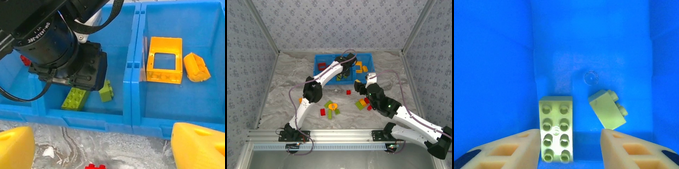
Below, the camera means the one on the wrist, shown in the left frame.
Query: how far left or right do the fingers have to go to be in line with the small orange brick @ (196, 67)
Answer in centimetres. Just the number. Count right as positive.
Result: 17.4
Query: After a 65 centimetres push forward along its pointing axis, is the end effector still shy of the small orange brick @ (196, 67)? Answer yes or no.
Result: No.
